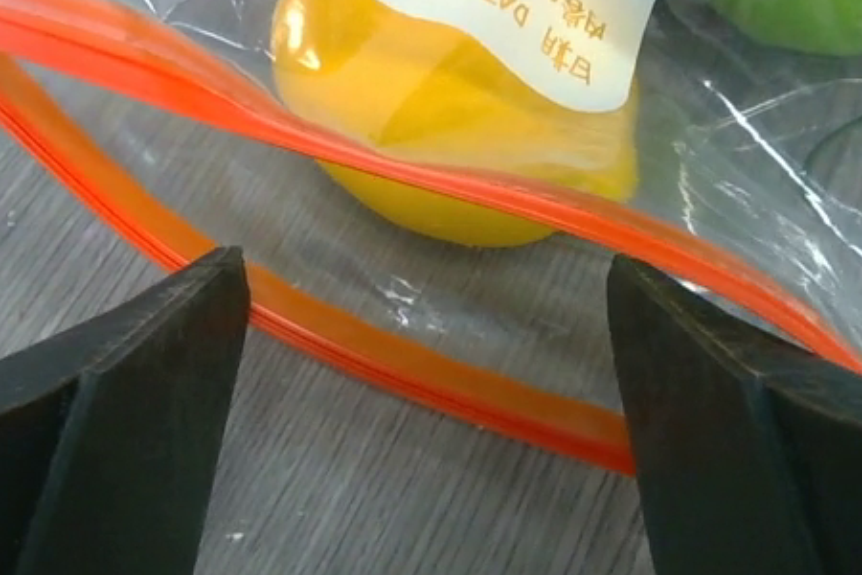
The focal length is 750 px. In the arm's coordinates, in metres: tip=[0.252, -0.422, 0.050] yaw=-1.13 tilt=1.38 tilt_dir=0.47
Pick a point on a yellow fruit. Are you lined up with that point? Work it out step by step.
Yellow fruit: pixel (401, 83)
Where the gripper would land, going straight down: (440, 314)
Error right in the picture ≈ 0.000 m
Error up in the picture ≈ 0.020 m
Picture right, in the arm's axes = (cos(yaw), sin(yaw)) = (cos(-1.13), sin(-1.13)) = (0.427, -0.904)
Picture up, in the arm's axes = (-sin(yaw), cos(yaw)) = (0.904, 0.427)
Move = error right × picture right + error up × picture up = 0.000 × (0.427, -0.904) + 0.020 × (0.904, 0.427) = (0.018, 0.009) m
Target = tip + move = (0.252, -0.422) + (0.018, 0.009) = (0.270, -0.413) m
Distance to move = √(0.018² + 0.009²) = 0.02012 m
Lined up (within 0.02 m)? 0.02012 ≥ 0.02, so no
